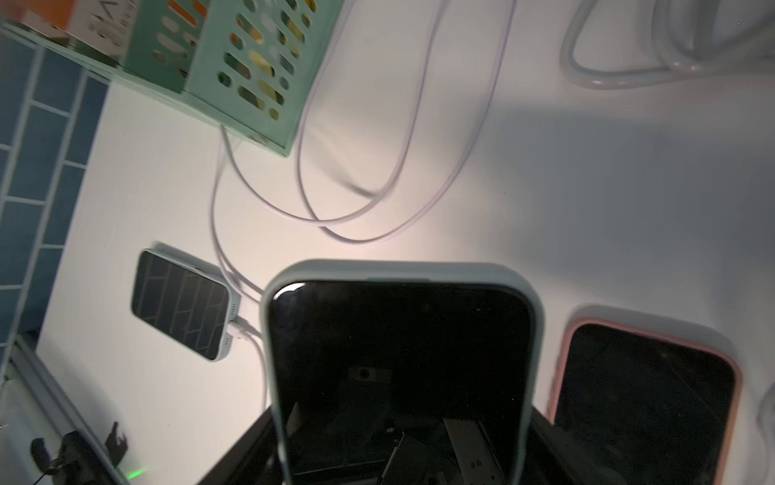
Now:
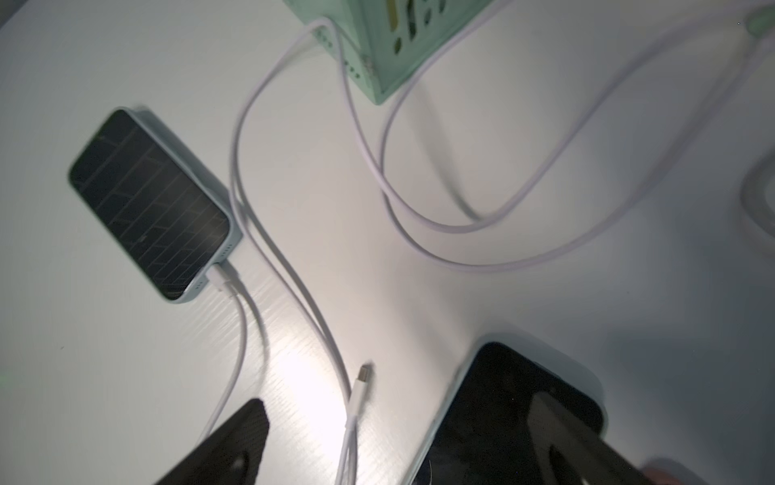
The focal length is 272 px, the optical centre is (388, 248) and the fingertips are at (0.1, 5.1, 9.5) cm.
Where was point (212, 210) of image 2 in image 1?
[215, 287]
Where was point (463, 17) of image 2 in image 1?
[315, 63]
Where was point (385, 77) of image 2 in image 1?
[278, 138]
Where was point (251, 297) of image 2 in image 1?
[259, 333]
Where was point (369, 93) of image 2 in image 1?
[275, 152]
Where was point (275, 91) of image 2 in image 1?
[224, 184]
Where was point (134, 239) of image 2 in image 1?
[178, 329]
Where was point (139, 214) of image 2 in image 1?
[174, 311]
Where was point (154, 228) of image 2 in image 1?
[186, 317]
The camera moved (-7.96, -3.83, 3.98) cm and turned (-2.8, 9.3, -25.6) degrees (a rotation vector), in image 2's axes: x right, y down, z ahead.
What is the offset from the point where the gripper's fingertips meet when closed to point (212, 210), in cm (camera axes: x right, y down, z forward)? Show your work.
In image 1: (215, 287)
Lens distortion: small
Without the rotation = (215, 287) rotated by (2.8, -9.3, 25.6) degrees = (149, 179)
Parallax in x = 149 - 212 = -63 px
Pixels from centre = 149 - 388 = -239 px
Depth = (focal length * move right - pixels from centre * move ahead) / parallax = (272 * (-7.96) - (-239) * 3.98) / (-63) = (-2165.12 - (-951.22)) / (-63) = -1213.9 / (-63) = 19.3 cm
Right of the camera ~ -12.5 cm
Down from the camera ~ -2.5 cm
Offset = (right, down, depth) - fingertips = (-12.5, -2.5, 19.3) - (0.1, 5.1, 9.5) = (-12.6, -7.6, 9.8) cm
If I closed now, would that point be between the fingertips? no
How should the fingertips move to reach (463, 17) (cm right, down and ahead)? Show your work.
In image 1: (315, 63)
Lens distortion: small, but non-square pixels can throw off triangulation
Depth ~ 18.7 cm
Right of the camera ~ 5.2 cm
Down from the camera ~ -14.8 cm
Offset = (right, down, depth) - fingertips = (5.2, -14.8, 18.7) - (0.1, 5.1, 9.5) = (5.1, -19.9, 9.2) cm
If I closed now, would that point be between the fingertips? no
